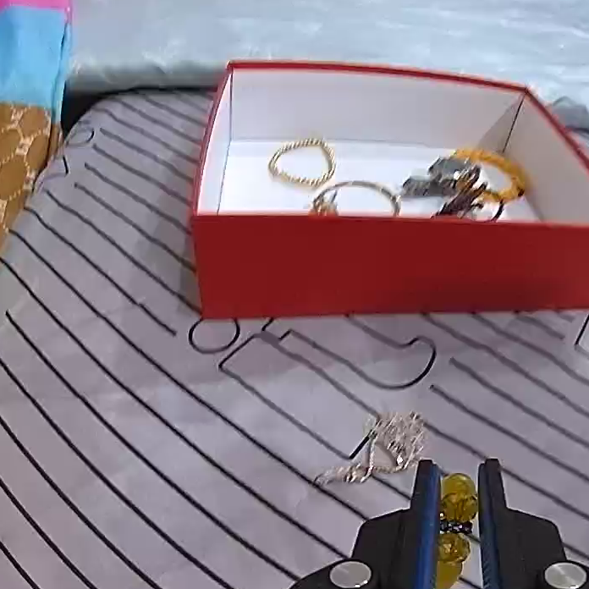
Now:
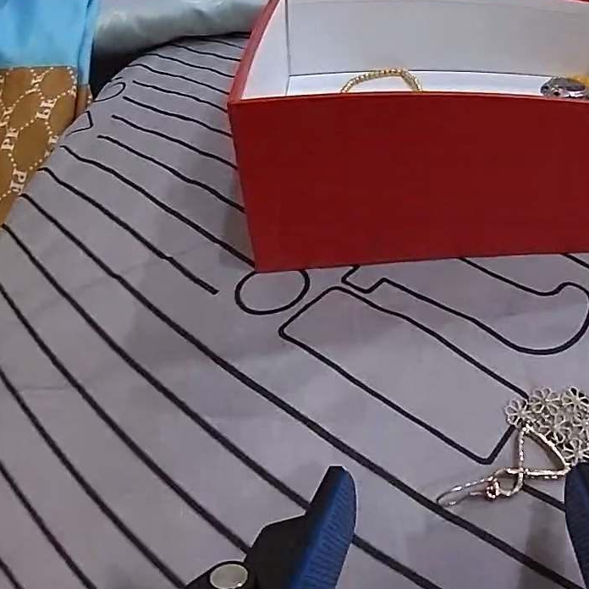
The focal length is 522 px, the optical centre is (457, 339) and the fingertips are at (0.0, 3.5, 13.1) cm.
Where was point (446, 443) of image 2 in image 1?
[325, 446]
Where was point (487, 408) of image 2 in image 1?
[353, 424]
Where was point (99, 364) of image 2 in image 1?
[94, 382]
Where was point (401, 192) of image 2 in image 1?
[304, 275]
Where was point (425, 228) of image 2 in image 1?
[322, 295]
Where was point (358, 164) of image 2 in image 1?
[275, 258]
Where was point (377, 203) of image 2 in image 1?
[287, 281]
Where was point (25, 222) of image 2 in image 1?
[22, 261]
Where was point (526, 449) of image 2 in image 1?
[375, 452]
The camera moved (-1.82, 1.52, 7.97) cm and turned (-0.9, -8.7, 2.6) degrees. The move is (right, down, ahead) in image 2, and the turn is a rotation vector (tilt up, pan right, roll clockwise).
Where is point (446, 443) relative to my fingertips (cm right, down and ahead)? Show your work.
In image 1: (325, 446)
Lens distortion: too large to triangulate
Estimated depth ≈ 14.0 cm
Right of the camera = (x − centre x) × depth / focal length = (446 − 457) × 14.0 / 522 = -0.3 cm
Down from the camera = (y − centre y) × depth / focal length = (443 − 339) × 14.0 / 522 = 2.8 cm
From the fingertips = (right, down, depth) − fingertips = (-0.3, 2.8, 14.0) − (0.0, 3.5, 13.1) = (-0.3, -0.7, 0.9) cm
Is that point where the fingertips would close? maybe
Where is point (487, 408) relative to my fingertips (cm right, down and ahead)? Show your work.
In image 1: (353, 424)
Lens distortion: small
Corrected for the turn = (353, 424) rotated by (0.9, 8.7, -2.6) degrees = (437, 417)
Disparity in x = 437 − 487 = -50 px
Pixels from centre = 437 − 457 = -20 px
Depth = (focal length × move right − pixels from centre × move ahead) / disparity = (522 × (-1.82) − (-20) × 7.97) / (-50) = (-950.04 − (-159.4)) / (-50) = -790.64 / (-50) = 15.8 cm
Right of the camera = (x − centre x) × depth / focal length = (487 − 457) × 15.8 / 522 = 0.9 cm
Down from the camera = (y − centre y) × depth / focal length = (408 − 339) × 15.8 / 522 = 2.1 cm
From the fingertips = (right, down, depth) − fingertips = (0.9, 2.1, 15.8) − (0.0, 3.5, 13.1) = (0.9, -1.4, 2.7) cm
Is that point where the fingertips would close? no
